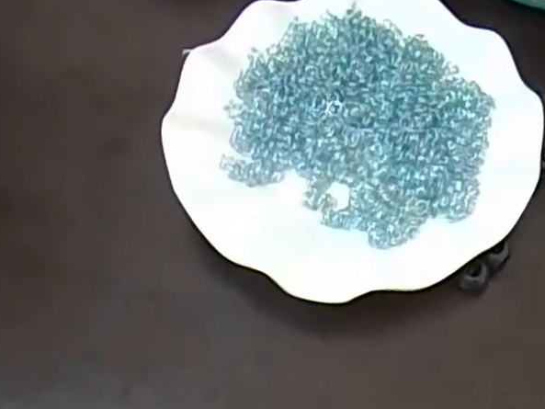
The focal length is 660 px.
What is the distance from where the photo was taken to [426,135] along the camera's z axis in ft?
1.099

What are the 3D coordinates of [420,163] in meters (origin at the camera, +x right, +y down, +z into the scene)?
(0.076, -0.021, 0.329)

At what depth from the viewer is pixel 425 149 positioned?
331 mm

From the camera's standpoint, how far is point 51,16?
42.6cm

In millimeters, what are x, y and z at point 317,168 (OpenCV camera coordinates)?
(25, -18, 341)

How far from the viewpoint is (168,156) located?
1.103 feet

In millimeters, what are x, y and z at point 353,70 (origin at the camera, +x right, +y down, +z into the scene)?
(45, -71, 357)

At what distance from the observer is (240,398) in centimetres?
28.8

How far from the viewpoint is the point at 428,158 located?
1.078 feet

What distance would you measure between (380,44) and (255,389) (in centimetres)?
19.6

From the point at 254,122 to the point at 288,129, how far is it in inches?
0.71

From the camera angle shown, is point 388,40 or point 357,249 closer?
point 357,249

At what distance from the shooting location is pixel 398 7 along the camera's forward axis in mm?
373

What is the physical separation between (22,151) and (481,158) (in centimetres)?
24.5

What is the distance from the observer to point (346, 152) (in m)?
0.342

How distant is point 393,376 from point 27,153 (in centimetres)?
23.2

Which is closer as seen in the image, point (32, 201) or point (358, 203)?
point (358, 203)

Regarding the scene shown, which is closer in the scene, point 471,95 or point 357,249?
point 357,249

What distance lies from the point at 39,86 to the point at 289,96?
145mm

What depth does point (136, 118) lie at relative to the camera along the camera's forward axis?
0.385 metres

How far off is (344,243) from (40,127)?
0.605 feet
